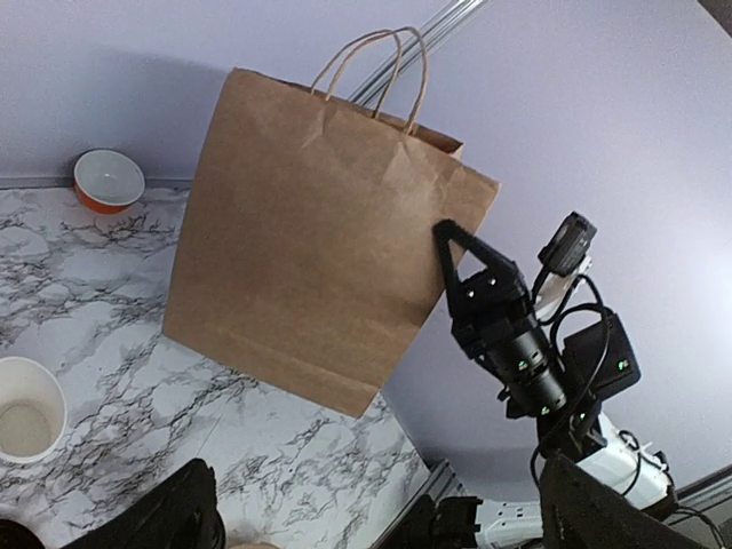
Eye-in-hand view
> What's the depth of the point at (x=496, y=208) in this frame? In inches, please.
25.7
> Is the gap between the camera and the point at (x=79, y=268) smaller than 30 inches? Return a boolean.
true
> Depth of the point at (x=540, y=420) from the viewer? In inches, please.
13.1
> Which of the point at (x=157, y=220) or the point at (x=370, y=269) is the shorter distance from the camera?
point at (x=370, y=269)
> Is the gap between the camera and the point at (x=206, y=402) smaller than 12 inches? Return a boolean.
false
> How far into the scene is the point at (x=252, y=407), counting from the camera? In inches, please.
20.6
